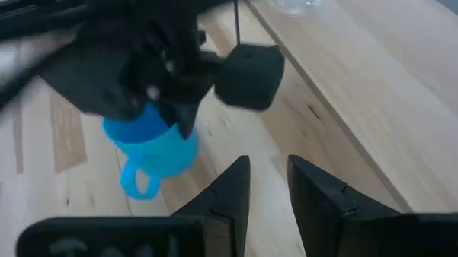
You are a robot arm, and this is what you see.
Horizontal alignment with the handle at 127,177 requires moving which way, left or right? Left
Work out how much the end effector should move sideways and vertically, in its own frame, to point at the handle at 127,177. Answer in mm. 117 mm left, 70 mm down
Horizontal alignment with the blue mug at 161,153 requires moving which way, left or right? Left
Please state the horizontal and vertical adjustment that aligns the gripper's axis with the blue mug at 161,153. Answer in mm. 94 mm left, 62 mm down
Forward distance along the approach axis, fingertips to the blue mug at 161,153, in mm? 125 mm
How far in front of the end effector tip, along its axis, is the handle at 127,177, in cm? 9.5 cm
